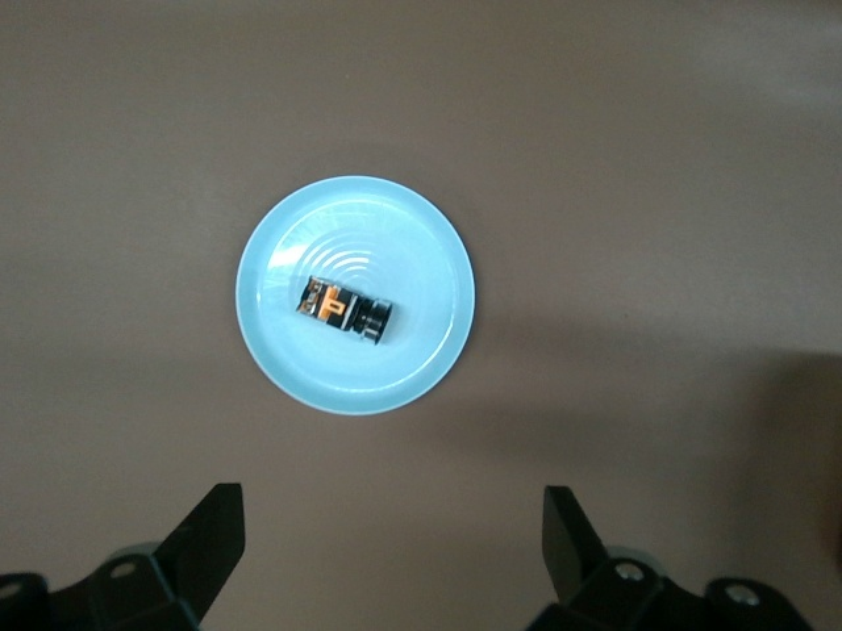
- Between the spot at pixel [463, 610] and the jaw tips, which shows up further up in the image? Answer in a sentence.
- The jaw tips are further up in the image.
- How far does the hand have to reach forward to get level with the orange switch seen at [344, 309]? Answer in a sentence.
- Moving straight along its axis, the tool tip reaches the level of the orange switch seen at [344, 309] after 8.5 in.
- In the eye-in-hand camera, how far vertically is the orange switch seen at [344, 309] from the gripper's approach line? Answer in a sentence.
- To bring the jaws onto the orange switch seen at [344, 309] vertically in the wrist view, the gripper should travel 2.0 in up.
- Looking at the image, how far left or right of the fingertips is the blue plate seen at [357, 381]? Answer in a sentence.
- The arm's lateral step to align the jaws with the blue plate seen at [357, 381] is 1.8 in to the left.
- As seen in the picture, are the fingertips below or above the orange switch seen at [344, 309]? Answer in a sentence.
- The fingertips appear below the orange switch seen at [344, 309] in the picture.
